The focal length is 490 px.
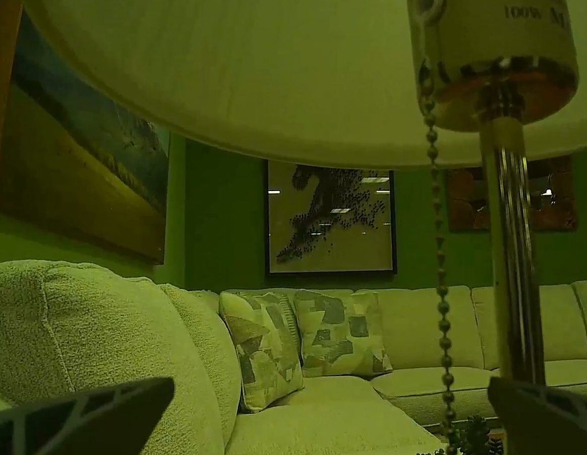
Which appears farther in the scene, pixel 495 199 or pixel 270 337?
pixel 270 337

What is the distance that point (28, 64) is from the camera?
91.6cm

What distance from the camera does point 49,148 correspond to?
101.9 cm

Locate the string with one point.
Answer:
(443, 309)

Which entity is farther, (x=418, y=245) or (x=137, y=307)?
(x=418, y=245)

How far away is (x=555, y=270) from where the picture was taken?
288.5cm

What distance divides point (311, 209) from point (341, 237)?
0.234 m

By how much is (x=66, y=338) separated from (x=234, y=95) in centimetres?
47.0

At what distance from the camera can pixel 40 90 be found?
38.27 inches

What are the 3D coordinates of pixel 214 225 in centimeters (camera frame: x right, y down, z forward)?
(-44.6, -1.6, 276.3)

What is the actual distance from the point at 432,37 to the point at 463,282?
2.891 meters

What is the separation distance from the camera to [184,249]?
2725 millimetres

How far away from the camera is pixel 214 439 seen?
0.859 m

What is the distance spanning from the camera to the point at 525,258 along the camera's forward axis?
12.5 cm

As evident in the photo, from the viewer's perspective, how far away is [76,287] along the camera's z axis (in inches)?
23.67

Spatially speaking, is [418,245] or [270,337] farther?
[418,245]

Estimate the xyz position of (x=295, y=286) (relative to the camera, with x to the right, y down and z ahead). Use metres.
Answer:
(0.011, 0.328, 2.727)

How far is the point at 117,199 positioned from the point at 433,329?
5.551 ft
